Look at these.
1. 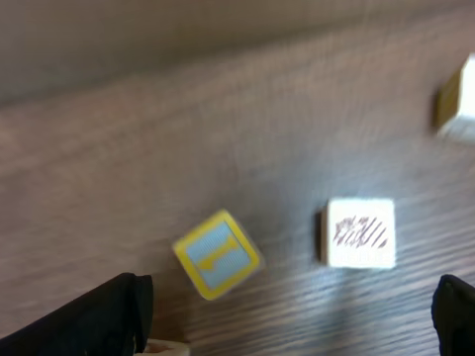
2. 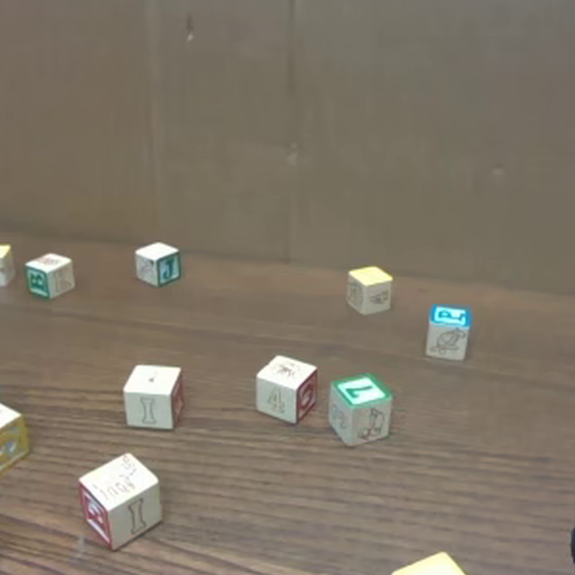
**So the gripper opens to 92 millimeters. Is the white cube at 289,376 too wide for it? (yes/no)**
No.

